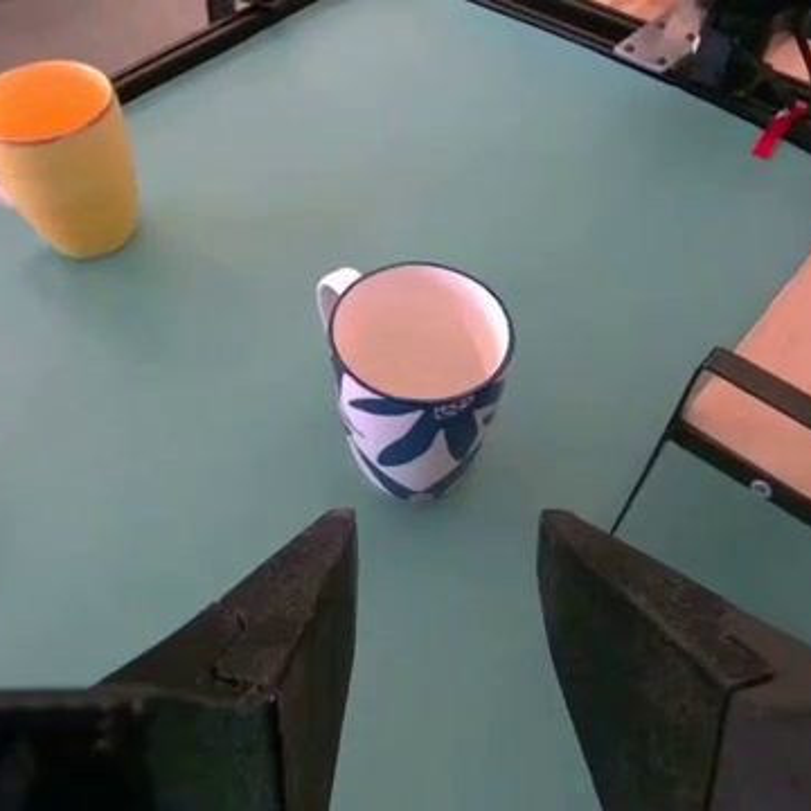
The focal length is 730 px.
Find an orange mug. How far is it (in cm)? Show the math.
Pixel: (57, 154)
Endpoints: (18, 213), (109, 81)
Size in pixels = √((109 − 18)² + (213 − 81)²) = 160 px
Physical size ≈ 10.2 cm
Depth = focal length × physical size ÷ size in pixels = 730 × 10.2 ÷ 160 = 46.5 cm
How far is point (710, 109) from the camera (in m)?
0.61
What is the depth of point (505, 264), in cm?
50.2
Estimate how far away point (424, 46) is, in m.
0.66
